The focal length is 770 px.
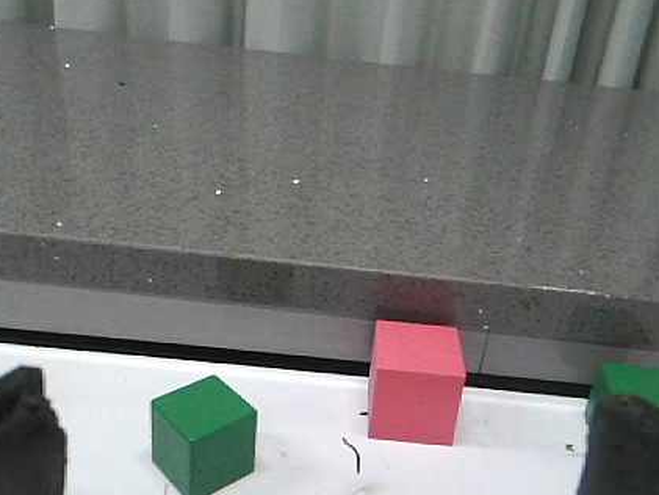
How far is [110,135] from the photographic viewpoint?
740 mm

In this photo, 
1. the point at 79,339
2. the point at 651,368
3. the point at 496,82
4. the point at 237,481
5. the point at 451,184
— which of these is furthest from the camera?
the point at 496,82

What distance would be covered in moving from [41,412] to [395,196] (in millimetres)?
590

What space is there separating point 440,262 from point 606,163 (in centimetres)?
31.9

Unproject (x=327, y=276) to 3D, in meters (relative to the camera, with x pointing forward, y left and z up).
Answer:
(0.553, 0.001, -0.021)

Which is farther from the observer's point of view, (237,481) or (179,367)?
(179,367)

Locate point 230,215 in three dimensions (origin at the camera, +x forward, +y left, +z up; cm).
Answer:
(60.9, 7.8, 2.5)

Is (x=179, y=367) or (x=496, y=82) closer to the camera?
(x=179, y=367)

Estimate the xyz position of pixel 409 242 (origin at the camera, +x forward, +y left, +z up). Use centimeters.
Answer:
(59.4, -6.2, 0.4)

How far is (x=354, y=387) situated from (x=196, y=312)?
13.2cm

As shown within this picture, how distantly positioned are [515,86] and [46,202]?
0.672 m

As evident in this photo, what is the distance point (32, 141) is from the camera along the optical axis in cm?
71.0

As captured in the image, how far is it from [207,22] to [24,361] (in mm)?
661

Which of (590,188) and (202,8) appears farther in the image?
(202,8)

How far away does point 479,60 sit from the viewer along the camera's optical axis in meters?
1.082

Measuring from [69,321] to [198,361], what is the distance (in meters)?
0.102

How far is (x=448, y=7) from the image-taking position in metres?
1.077

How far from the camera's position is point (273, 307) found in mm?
572

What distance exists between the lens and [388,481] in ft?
1.620

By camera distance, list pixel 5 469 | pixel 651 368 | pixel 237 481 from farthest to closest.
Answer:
pixel 651 368, pixel 237 481, pixel 5 469

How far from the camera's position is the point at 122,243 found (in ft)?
1.816

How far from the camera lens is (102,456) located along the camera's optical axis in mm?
493

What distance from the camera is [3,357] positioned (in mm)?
576
